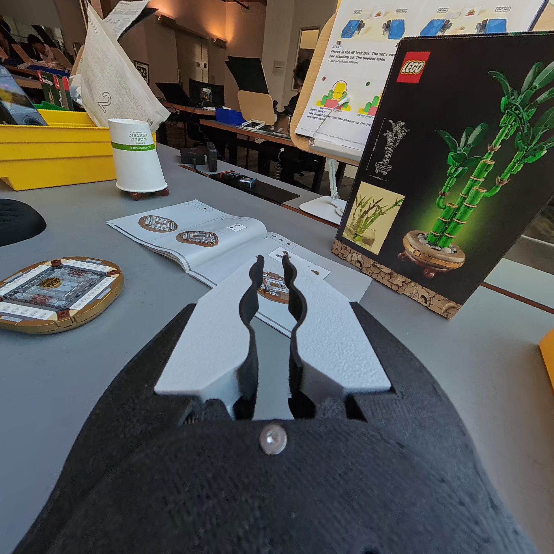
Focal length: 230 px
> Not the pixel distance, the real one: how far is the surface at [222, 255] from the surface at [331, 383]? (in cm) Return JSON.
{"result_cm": 29.6}
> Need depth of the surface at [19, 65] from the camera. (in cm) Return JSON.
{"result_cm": 371.9}
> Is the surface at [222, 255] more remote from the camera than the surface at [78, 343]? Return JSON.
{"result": true}
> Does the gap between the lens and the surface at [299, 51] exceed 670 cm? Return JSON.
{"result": false}
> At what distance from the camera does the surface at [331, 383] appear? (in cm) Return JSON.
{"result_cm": 6.5}
